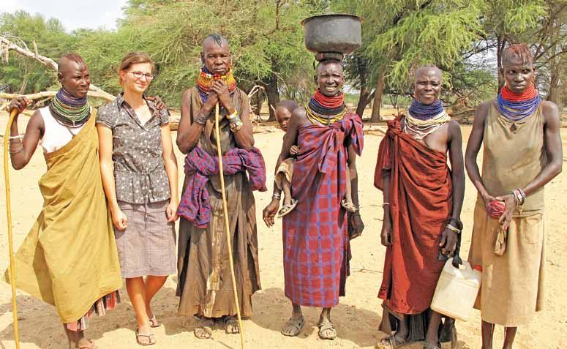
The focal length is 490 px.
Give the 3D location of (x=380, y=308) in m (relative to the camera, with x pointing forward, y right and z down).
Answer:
(4.12, 0.82, 1.13)

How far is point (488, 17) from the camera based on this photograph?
1781 centimetres

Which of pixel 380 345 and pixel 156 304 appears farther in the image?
pixel 156 304

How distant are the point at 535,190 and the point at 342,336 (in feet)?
5.45

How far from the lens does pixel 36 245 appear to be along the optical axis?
305cm

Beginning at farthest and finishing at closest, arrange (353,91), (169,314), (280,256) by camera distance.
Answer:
(353,91)
(280,256)
(169,314)

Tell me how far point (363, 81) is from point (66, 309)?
60.4ft

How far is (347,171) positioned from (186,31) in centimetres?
1433

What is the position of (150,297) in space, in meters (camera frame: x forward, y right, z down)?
(3.57, -0.98, 0.90)

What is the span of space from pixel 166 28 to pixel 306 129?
570 inches

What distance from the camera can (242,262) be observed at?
11.2ft

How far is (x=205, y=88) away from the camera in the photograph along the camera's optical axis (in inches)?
127

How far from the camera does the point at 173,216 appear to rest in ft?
10.9

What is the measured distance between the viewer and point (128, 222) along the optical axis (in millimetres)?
3260

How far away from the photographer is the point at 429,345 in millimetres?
3156

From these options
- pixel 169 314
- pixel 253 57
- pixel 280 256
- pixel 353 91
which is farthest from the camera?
pixel 353 91

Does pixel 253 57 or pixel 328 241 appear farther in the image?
pixel 253 57

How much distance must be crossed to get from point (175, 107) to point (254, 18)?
188 inches

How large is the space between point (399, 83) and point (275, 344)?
1430 cm

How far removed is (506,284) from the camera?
2.94 meters

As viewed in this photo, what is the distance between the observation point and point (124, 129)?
3.16 m

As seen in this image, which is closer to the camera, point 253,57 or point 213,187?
point 213,187

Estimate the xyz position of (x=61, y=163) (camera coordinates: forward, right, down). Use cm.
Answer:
(296, -135, -7)
